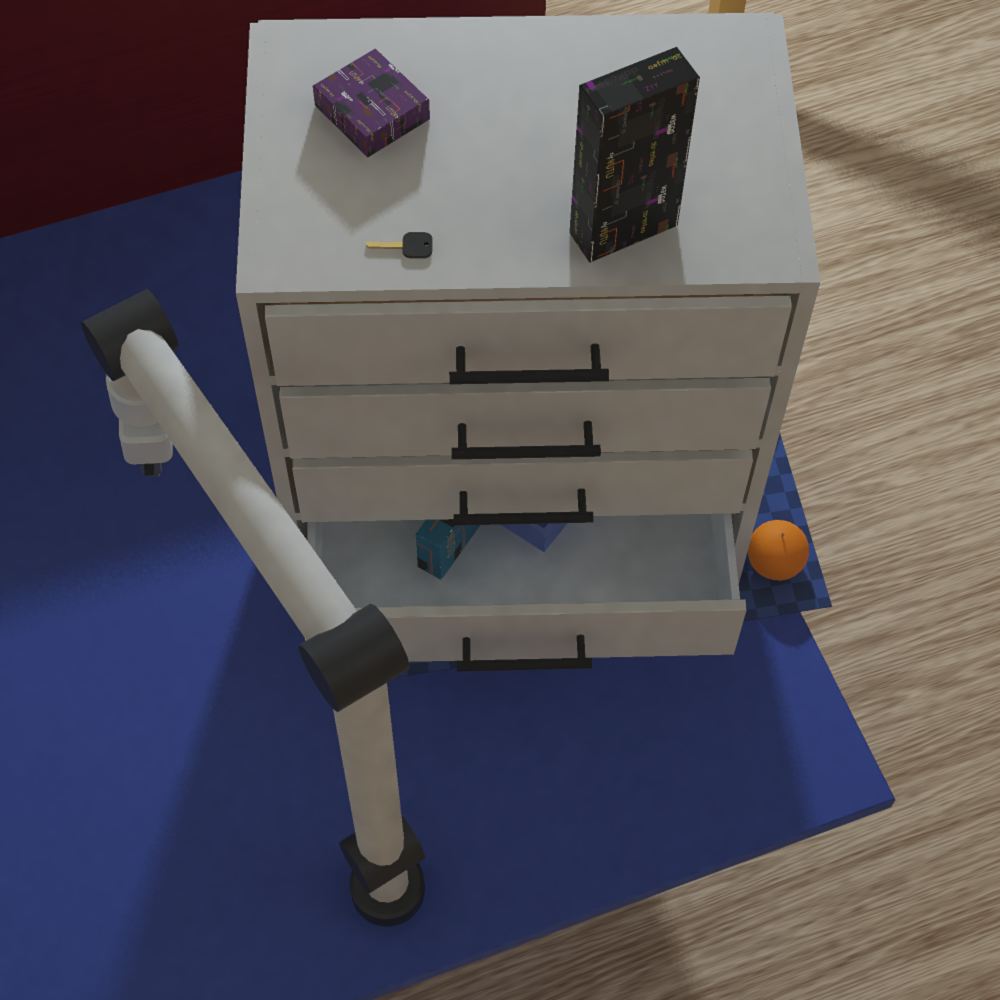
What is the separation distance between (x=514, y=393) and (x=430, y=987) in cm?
118.4

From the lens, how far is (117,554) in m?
2.100

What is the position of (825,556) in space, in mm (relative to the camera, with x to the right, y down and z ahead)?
(511, 89, 2850)

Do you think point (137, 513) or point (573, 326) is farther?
point (137, 513)

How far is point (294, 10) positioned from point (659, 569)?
0.818 metres

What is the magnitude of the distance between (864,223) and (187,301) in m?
1.387

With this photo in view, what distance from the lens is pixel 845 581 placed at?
282.9 centimetres

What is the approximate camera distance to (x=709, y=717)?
2006 mm

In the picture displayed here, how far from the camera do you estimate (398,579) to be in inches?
75.79

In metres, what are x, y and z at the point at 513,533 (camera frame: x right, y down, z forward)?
(0.015, 0.036, 1.954)

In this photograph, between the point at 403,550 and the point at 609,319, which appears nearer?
the point at 609,319

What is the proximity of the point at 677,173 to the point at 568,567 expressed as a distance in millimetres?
578

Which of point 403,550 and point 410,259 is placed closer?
point 410,259

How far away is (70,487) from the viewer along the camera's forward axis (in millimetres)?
2143

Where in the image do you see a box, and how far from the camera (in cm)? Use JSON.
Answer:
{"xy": [371, 102], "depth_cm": 156.5}

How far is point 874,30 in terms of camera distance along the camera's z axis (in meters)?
3.399

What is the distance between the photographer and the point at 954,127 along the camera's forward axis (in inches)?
129.29

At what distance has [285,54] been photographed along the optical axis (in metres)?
1.627
